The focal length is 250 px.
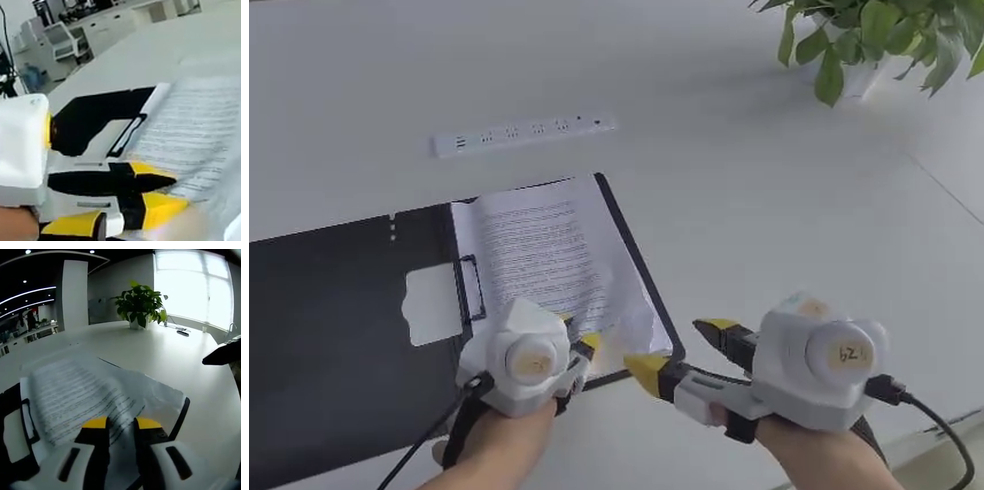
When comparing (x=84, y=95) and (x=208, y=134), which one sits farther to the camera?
(x=84, y=95)

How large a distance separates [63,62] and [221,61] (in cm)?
324.3

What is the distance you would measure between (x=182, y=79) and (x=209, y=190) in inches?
10.40

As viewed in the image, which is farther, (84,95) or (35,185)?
(84,95)

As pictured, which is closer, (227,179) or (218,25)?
(227,179)

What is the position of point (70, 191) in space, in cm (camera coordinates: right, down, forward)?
(-4.5, 6.1, 20.8)

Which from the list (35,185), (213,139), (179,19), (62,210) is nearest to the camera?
(35,185)

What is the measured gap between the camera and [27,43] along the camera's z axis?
379.6 cm

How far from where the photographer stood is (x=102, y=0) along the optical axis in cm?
444.5

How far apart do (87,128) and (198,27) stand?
0.558 m

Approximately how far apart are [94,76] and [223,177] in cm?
57.7

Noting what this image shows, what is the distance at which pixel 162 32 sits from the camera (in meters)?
0.906

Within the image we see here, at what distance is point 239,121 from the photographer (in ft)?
0.934

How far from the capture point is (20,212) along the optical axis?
175 millimetres

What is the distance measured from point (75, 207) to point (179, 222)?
0.295 ft

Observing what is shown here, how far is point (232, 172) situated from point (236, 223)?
0.061m

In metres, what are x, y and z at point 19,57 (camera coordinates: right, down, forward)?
(-1.814, -1.045, 4.055)

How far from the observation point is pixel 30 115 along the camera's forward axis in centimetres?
16.1

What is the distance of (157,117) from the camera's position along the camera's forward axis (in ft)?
1.207

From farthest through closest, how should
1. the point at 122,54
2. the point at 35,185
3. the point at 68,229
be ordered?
the point at 122,54 → the point at 35,185 → the point at 68,229

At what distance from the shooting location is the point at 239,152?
241 millimetres

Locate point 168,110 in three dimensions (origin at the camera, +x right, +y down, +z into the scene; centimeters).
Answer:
(7.0, -1.4, 36.7)

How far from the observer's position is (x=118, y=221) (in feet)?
0.601
